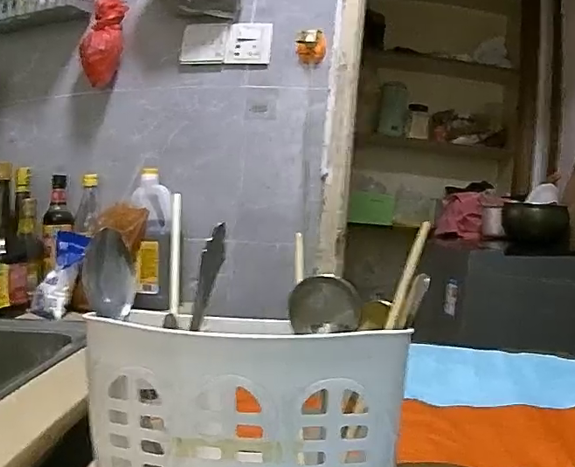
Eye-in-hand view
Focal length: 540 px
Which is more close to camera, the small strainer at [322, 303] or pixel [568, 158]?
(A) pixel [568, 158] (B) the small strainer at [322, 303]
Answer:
B
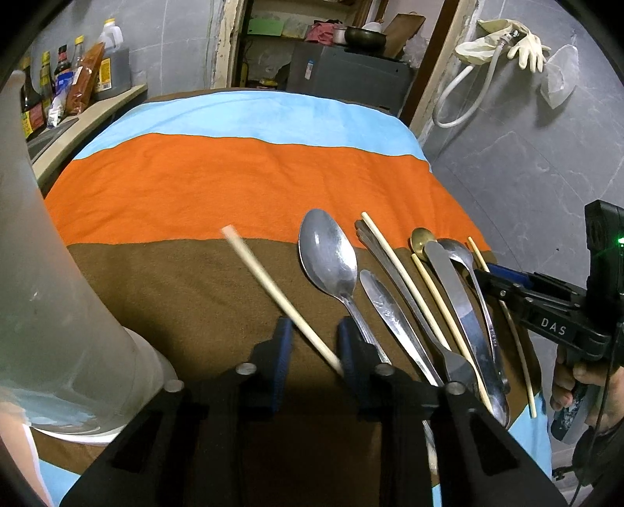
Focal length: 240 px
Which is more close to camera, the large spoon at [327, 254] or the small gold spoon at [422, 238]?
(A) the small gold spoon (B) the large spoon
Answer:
B
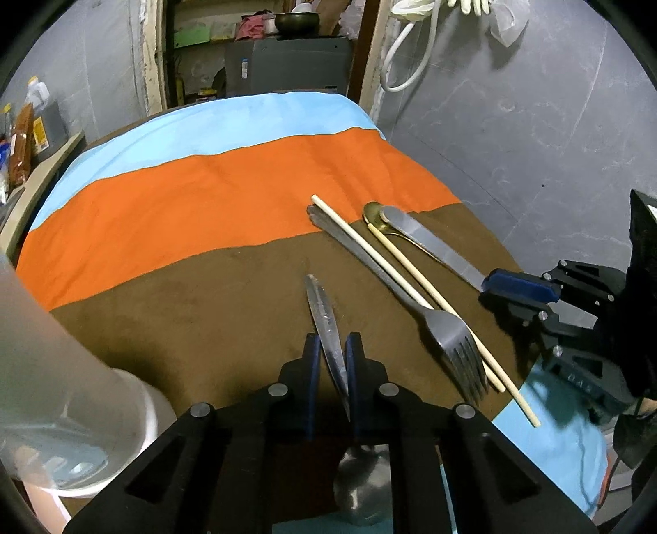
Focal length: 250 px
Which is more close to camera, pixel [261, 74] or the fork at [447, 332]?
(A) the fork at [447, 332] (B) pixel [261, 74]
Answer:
A
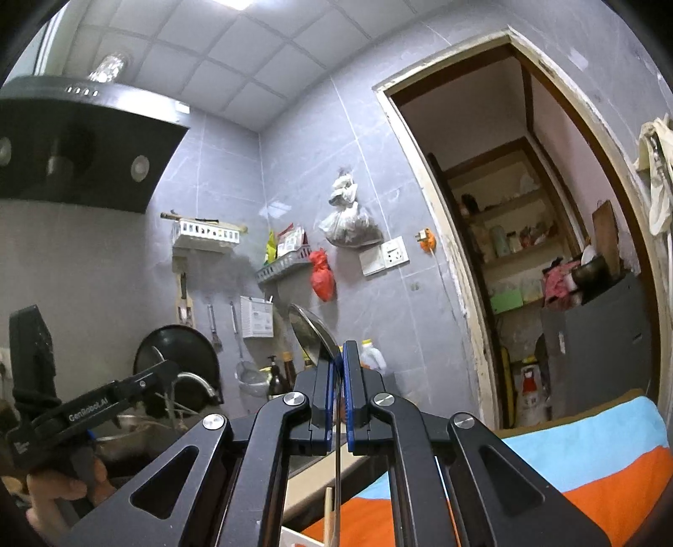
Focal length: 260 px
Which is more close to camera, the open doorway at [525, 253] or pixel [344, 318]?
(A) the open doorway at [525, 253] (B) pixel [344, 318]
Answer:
B
